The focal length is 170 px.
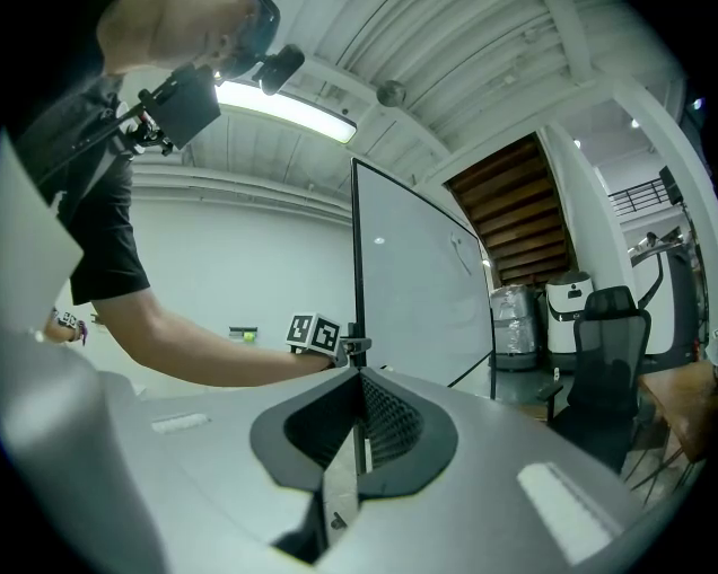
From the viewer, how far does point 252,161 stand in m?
1.497

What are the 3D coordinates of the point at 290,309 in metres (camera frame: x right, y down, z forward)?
(-0.816, 0.271, 1.949)

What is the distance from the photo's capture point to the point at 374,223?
52.1cm

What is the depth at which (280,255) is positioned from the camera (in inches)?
79.23

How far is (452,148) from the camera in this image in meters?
1.345

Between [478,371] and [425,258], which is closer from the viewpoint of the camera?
[425,258]

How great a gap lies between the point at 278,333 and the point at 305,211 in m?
1.614

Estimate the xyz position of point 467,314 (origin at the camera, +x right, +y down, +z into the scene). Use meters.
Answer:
(0.563, 0.141, 0.791)

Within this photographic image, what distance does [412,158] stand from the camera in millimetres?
1659

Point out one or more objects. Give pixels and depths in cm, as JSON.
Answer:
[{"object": "whiteboard", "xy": [421, 293], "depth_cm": 58.8}]

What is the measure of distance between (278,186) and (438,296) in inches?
75.77

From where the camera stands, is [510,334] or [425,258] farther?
[510,334]

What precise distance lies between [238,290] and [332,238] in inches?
57.18

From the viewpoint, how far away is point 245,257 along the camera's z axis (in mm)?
1783

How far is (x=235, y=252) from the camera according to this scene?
172.9 centimetres

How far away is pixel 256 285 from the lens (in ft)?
5.891

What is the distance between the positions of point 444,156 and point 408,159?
0.448m

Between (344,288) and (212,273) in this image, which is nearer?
(212,273)
